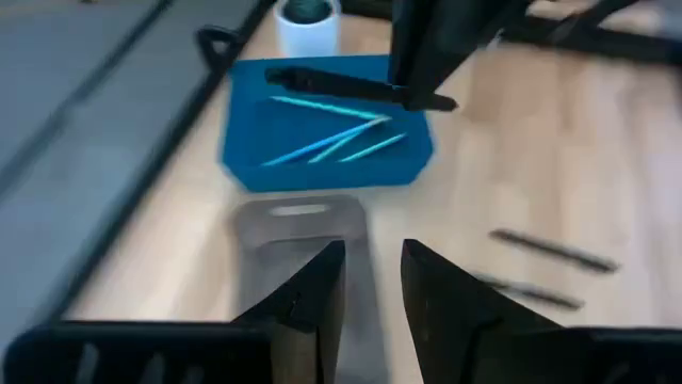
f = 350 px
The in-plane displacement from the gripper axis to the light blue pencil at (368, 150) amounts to 22 mm to the right and 51 mm down.
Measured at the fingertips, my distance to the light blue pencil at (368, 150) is 380 mm.
